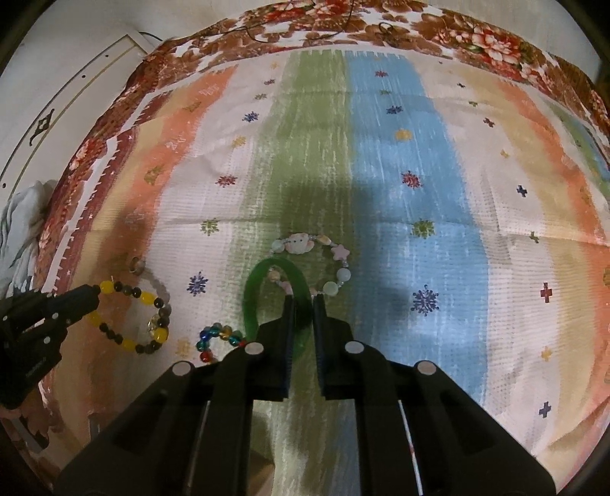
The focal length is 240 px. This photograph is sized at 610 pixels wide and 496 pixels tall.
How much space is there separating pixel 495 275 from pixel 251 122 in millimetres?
329

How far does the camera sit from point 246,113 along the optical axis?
288mm

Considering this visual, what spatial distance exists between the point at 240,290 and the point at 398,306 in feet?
0.410

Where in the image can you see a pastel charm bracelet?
(318,248)

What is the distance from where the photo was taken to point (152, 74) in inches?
19.73

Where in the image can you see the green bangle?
(254, 290)

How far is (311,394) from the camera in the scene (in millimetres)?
146

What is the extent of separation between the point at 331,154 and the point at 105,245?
0.320 metres

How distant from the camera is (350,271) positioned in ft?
0.583

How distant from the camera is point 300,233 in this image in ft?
0.648

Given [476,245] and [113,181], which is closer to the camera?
[476,245]

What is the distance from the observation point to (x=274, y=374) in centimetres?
7.0

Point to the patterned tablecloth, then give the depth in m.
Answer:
[400,172], 0.207 m

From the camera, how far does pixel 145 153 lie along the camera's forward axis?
0.303 m

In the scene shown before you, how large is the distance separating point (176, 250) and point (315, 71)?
34.8cm

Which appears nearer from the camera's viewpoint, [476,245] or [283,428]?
[283,428]

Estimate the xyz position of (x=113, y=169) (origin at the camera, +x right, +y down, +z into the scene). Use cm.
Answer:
(-36.9, -14.8, 32.0)

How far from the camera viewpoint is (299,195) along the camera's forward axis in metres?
0.215

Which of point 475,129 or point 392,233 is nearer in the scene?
point 392,233

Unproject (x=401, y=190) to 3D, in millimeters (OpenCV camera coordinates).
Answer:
(89, -51, 199)
